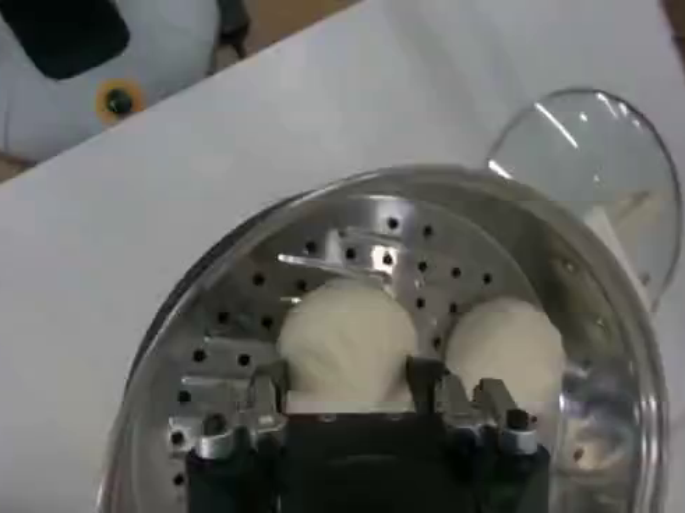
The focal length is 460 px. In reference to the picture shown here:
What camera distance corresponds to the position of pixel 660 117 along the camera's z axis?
1.841ft

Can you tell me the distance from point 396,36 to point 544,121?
0.189 metres

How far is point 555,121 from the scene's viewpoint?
509 millimetres

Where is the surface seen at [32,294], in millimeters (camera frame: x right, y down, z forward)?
(-243, 30, 345)

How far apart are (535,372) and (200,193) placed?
11.44 inches

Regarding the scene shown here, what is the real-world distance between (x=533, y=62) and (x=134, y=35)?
2.270 ft

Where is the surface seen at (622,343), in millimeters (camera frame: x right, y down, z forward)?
(158, 49, 259)

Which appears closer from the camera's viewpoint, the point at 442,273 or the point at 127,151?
the point at 442,273

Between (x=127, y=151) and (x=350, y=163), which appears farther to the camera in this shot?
(x=350, y=163)

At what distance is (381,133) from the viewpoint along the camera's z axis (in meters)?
0.443

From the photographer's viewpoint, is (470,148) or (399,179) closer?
(399,179)

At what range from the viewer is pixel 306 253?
26.2cm

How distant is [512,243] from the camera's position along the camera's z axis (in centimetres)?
29.5

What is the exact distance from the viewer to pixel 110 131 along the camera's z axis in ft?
1.203

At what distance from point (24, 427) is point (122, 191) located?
0.657 feet

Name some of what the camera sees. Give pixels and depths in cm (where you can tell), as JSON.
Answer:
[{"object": "steamer", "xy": [161, 367]}, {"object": "cover", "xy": [590, 161], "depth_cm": 52.5}]

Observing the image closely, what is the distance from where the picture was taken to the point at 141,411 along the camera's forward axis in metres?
0.224

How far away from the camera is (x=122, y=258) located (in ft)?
1.203
